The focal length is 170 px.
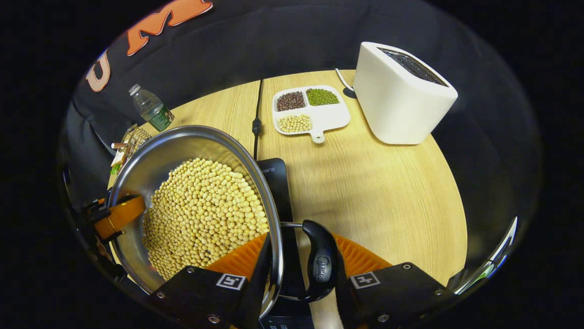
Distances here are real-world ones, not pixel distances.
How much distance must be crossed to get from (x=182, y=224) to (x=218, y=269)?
14.5 cm

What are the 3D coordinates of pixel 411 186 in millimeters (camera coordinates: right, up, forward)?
(208, -43, 222)

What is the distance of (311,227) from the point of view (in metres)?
0.126

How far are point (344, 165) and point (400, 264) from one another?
214 millimetres

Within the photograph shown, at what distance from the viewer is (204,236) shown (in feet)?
0.532

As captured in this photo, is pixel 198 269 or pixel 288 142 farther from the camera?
pixel 288 142

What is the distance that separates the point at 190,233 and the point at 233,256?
0.115 meters

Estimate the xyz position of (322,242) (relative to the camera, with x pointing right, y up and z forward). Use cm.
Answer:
(2.4, -7.0, 11.3)

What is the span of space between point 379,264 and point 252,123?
331mm

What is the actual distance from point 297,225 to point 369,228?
0.141m

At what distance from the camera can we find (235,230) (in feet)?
0.535

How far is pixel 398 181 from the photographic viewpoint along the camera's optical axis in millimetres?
232

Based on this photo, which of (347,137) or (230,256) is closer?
(230,256)

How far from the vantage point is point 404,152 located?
0.837 feet

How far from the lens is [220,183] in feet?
0.636

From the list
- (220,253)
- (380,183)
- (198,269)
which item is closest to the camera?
(198,269)

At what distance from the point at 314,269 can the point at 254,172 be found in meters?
0.099

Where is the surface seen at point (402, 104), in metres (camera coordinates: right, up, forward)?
(0.152, 0.095, 0.170)

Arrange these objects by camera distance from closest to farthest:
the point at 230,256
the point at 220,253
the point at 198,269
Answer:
the point at 198,269 < the point at 230,256 < the point at 220,253

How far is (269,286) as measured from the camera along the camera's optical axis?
0.080 meters

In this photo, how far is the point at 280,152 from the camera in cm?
29.3

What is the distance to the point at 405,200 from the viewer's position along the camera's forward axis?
0.214m

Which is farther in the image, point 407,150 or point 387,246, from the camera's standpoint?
point 407,150
